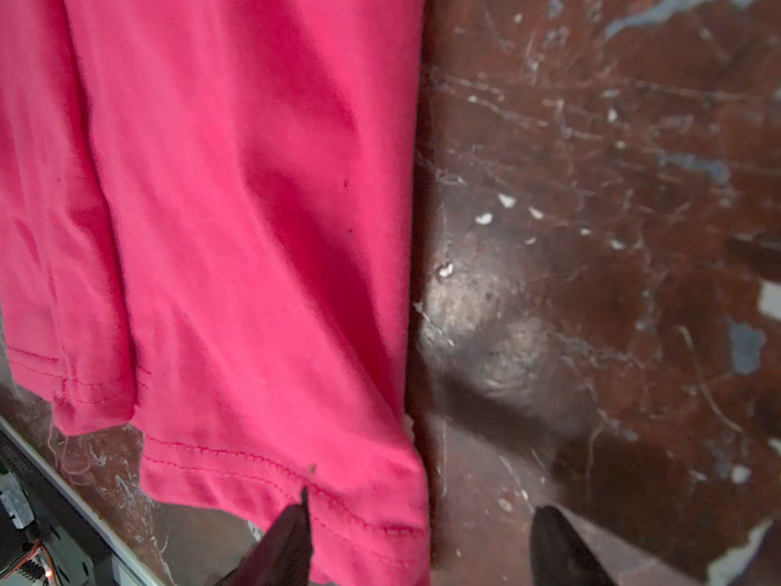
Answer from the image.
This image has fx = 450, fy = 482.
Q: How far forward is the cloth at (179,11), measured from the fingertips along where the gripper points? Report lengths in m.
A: 0.060 metres.
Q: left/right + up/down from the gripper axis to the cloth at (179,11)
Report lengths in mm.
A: Left by 54 millimetres, then up by 90 millimetres.
